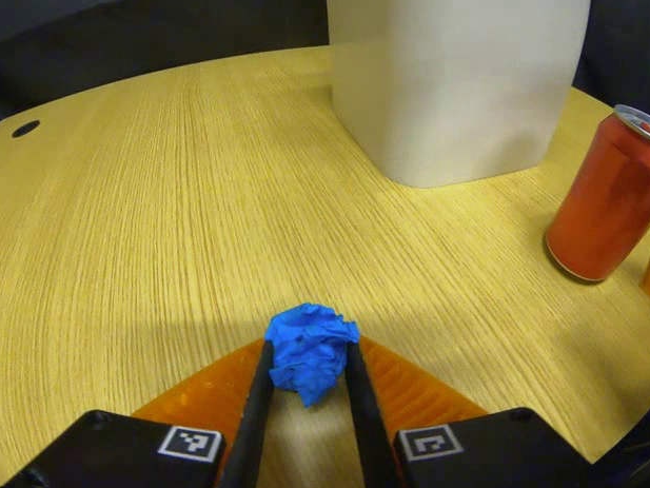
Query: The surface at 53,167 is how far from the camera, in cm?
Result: 25.5
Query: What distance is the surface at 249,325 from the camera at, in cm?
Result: 15.3
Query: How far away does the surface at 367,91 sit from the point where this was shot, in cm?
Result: 21.3
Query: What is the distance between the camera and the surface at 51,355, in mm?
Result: 128
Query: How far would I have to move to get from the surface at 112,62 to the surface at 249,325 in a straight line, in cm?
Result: 58.0
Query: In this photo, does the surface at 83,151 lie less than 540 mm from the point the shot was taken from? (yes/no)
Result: Yes
